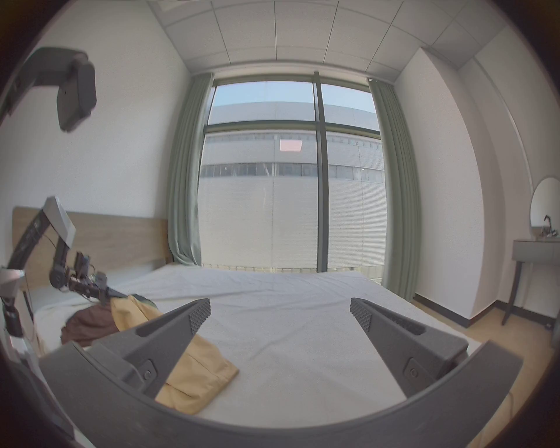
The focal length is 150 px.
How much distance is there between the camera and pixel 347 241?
1465mm

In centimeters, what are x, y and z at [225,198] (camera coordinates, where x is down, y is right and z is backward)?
(-28.5, -60.2, -158.2)

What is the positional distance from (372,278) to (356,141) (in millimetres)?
1547

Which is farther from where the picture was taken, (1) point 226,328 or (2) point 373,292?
(2) point 373,292

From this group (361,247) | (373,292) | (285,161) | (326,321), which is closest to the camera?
(326,321)

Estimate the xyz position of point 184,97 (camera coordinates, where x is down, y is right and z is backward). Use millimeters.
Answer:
(-1667, -1267, -1413)

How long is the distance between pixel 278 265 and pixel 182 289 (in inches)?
37.88

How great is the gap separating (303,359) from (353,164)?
1.719 metres

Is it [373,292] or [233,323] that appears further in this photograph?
[373,292]

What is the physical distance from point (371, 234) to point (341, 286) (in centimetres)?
76.0

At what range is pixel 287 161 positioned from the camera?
1609mm

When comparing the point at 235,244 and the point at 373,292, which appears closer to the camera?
the point at 373,292

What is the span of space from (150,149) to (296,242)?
1790mm

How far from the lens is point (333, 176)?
4.907 ft

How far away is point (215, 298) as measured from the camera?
31.64 inches

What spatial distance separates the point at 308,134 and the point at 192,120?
4.546ft

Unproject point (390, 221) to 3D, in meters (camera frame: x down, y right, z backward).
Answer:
(-0.032, 1.122, -1.327)

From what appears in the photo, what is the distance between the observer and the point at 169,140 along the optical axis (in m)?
1.368

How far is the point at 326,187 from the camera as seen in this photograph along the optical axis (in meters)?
1.452

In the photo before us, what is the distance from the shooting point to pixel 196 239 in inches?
58.05

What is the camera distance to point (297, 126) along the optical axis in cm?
155.2

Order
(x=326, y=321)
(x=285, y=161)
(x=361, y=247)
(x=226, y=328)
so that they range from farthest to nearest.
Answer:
(x=285, y=161)
(x=361, y=247)
(x=326, y=321)
(x=226, y=328)

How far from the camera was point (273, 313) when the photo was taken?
69.5cm
